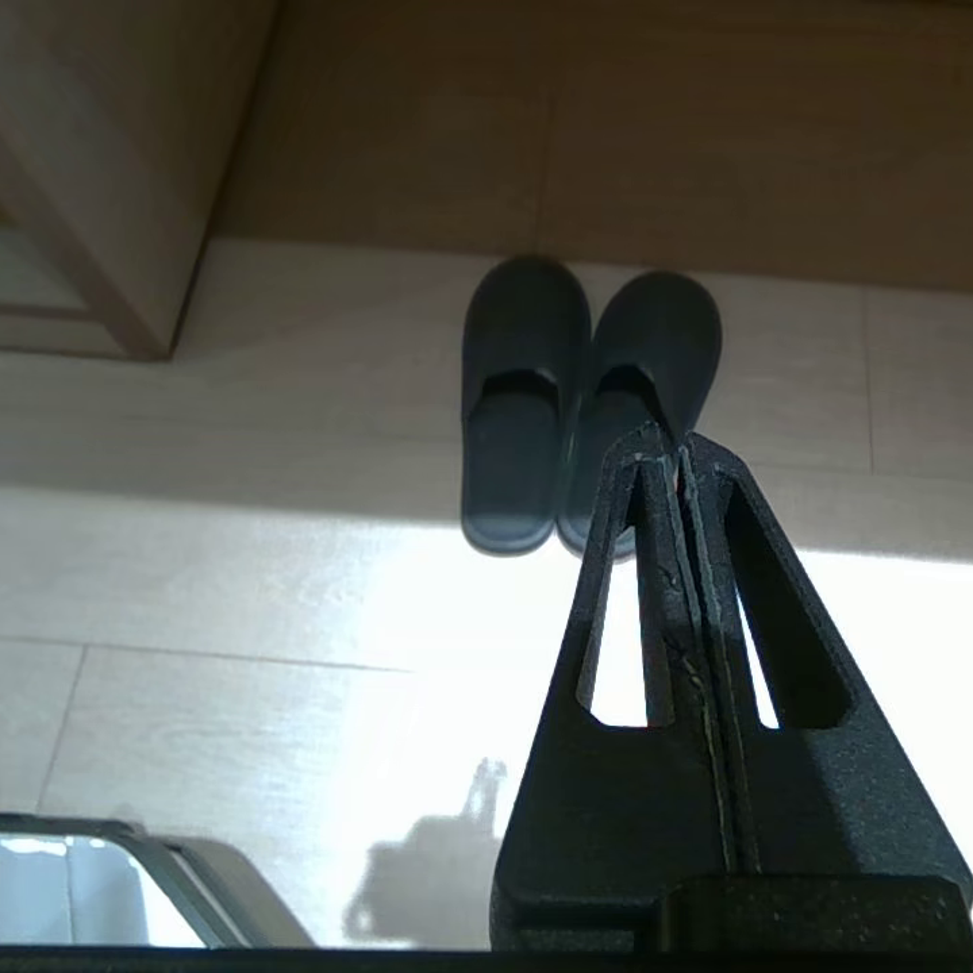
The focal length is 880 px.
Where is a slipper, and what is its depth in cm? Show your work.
Pixel: (526, 326)
Edge pixels: (464, 396), (568, 415)
Span in pixels = √((568 - 464)² + (415 - 396)²) = 106 px
Actual span ≈ 8.9 cm
Distance = focal length × actual span / span in pixels = 880 × 8.9 / 106 = 73.9 cm
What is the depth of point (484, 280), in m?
0.784
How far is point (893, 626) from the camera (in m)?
0.684
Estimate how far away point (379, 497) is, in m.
0.715
